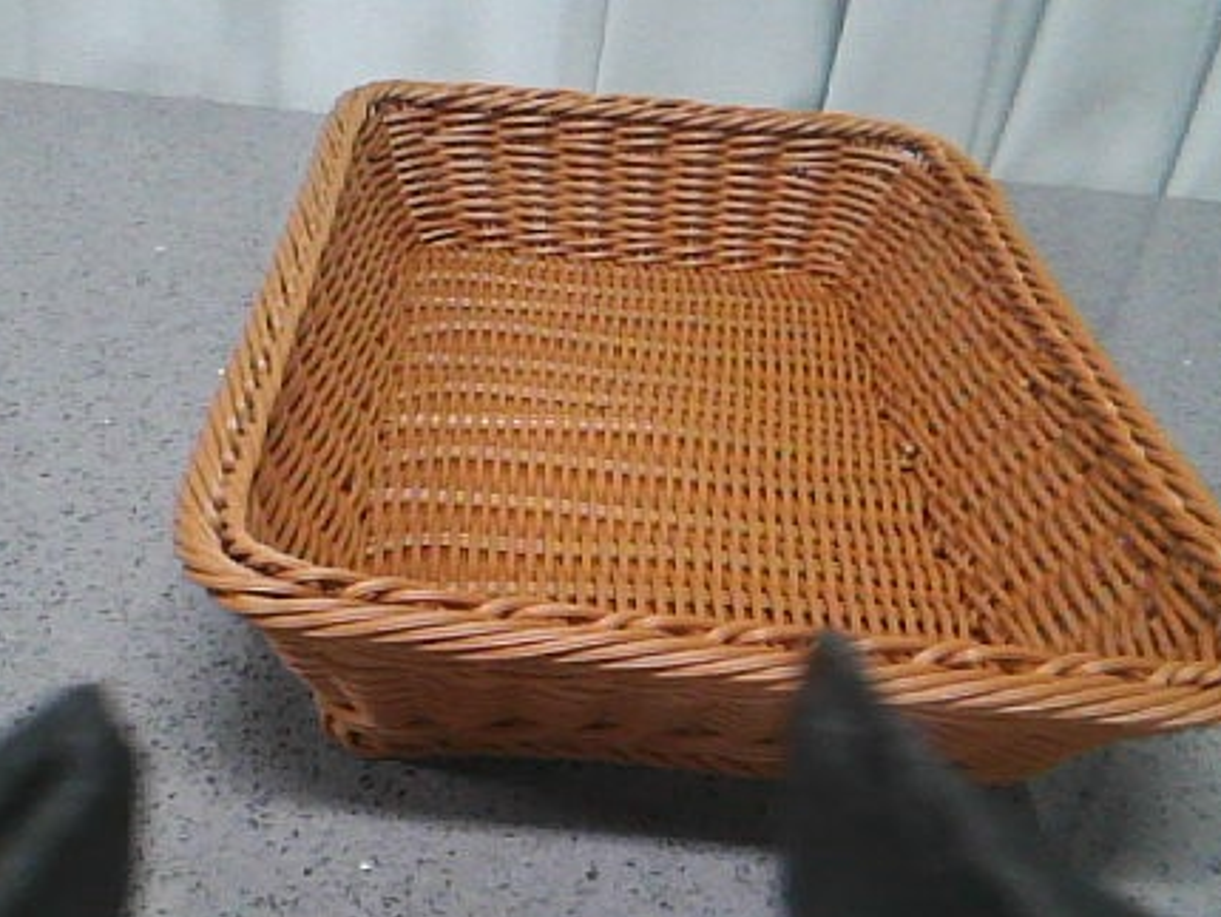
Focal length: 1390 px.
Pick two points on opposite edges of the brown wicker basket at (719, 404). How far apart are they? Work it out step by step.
Physical size ~ 24.2 cm
Opposite edges: (212, 411), (1183, 454)
Apparent size = sqrt((1183 - 212)**2 + (454 - 411)**2) = 972 px
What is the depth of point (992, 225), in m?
0.474
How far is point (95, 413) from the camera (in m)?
0.447
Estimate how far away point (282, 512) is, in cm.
33.2
